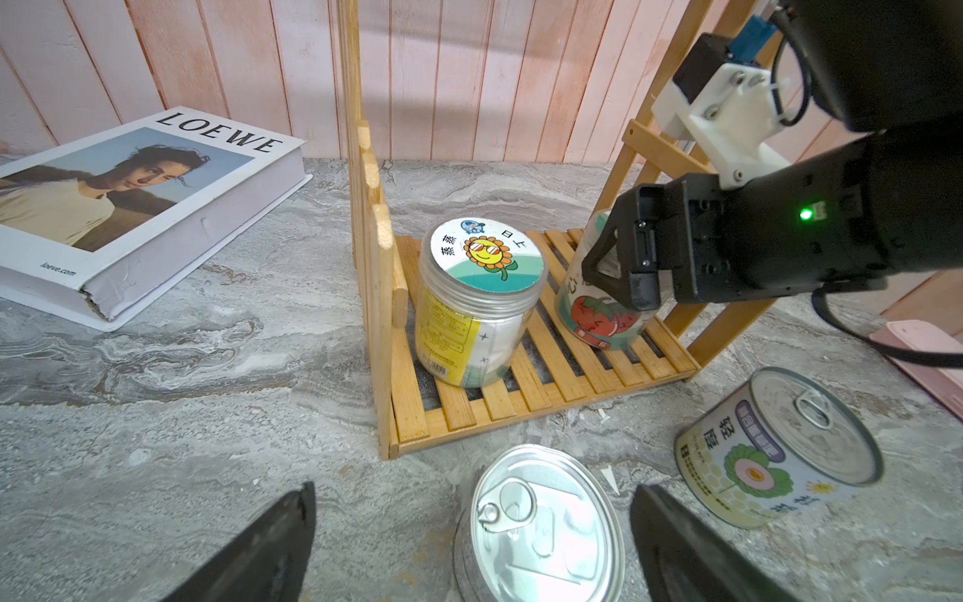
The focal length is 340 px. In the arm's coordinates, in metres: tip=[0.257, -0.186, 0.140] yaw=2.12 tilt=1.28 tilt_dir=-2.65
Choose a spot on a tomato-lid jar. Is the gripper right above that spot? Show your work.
Tomato-lid jar: pixel (596, 317)
Spot straight below the gripper: (432, 586)
Offset right in the image ≈ 0.118 m
Offset up in the image ≈ 0.161 m
Image right, in the arm's axes = (cos(yaw), sin(yaw)) = (cos(2.12), sin(2.12)) = (-0.522, 0.853)
Image up, in the arm's axes = (-sin(yaw), cos(yaw)) = (-0.853, -0.522)
Move = offset right * image right + offset up * image up = 0.118 * (-0.522, 0.853) + 0.161 * (-0.853, -0.522) = (-0.199, 0.017) m
Target = tip + move = (0.257, -0.186) + (-0.199, 0.017) = (0.058, -0.169) m
Distance to move = sqrt((-0.199)^2 + 0.017^2) = 0.200 m
Lined up (within 0.02 m)? 0.200 >= 0.02, so no
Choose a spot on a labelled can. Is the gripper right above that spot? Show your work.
Labelled can: pixel (776, 449)
Spot straight below the gripper: (432, 586)
Offset right in the image ≈ 0.189 m
Offset up in the image ≈ 0.053 m
Image right, in the arm's axes = (cos(yaw), sin(yaw)) = (cos(2.12), sin(2.12)) = (-0.522, 0.853)
Image up, in the arm's axes = (-sin(yaw), cos(yaw)) = (-0.853, -0.522)
Move = offset right * image right + offset up * image up = 0.189 * (-0.522, 0.853) + 0.053 * (-0.853, -0.522) = (-0.144, 0.134) m
Target = tip + move = (0.257, -0.186) + (-0.144, 0.134) = (0.113, -0.052) m
Distance to move = sqrt((-0.144)^2 + 0.134^2) = 0.197 m
Lined up (within 0.02 m)? 0.197 >= 0.02, so no
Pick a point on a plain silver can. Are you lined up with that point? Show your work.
Plain silver can: pixel (542, 527)
Spot straight below the gripper: (432, 586)
Offset right in the image ≈ 0.046 m
Offset up in the image ≈ 0.013 m
Image right, in the arm's axes = (cos(yaw), sin(yaw)) = (cos(2.12), sin(2.12)) = (-0.522, 0.853)
Image up, in the arm's axes = (-sin(yaw), cos(yaw)) = (-0.853, -0.522)
Move = offset right * image right + offset up * image up = 0.046 * (-0.522, 0.853) + 0.013 * (-0.853, -0.522) = (-0.035, 0.032) m
Target = tip + move = (0.257, -0.186) + (-0.035, 0.032) = (0.222, -0.154) m
Distance to move = sqrt((-0.035)^2 + 0.032^2) = 0.047 m
Lined up (within 0.02 m)? 0.047 >= 0.02, so no
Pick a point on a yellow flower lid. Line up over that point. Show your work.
Yellow flower lid: pixel (482, 293)
Spot straight below the gripper: (432, 586)
Offset right in the image ≈ 0.009 m
Offset up in the image ≈ 0.109 m
Image right, in the arm's axes = (cos(yaw), sin(yaw)) = (cos(2.12), sin(2.12)) = (-0.522, 0.853)
Image up, in the arm's axes = (-sin(yaw), cos(yaw)) = (-0.853, -0.522)
Move = offset right * image right + offset up * image up = 0.009 * (-0.522, 0.853) + 0.109 * (-0.853, -0.522) = (-0.098, -0.049) m
Target = tip + move = (0.257, -0.186) + (-0.098, -0.049) = (0.159, -0.235) m
Distance to move = sqrt((-0.098)^2 + (-0.049)^2) = 0.110 m
Lined up before moving (within 0.02 m)? 0.110 >= 0.02, so no
